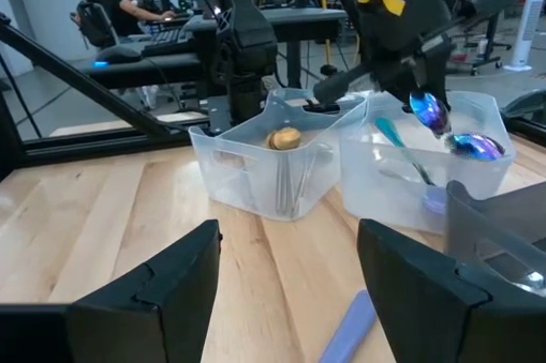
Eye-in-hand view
**Question:** For alignment with the lavender handle @ 357,321, would you move the gripper left or right? Use a full sentence.
**Answer:** With the gripper as reference, the lavender handle @ 357,321 sits to the right.

**Question:** Ignoring left-right and up-down, how far ahead of the fingers along the approach axis is the lavender handle @ 357,321? Use a full sentence.
**Answer:** The approach-axis offset between the TCP and the lavender handle @ 357,321 is 85mm.

**Question:** Camera frame question: should the TCP go up or down to point at the lavender handle @ 357,321? Use a full sentence.
**Answer:** To point right at the lavender handle @ 357,321, the image-frame shift for the gripper is down.

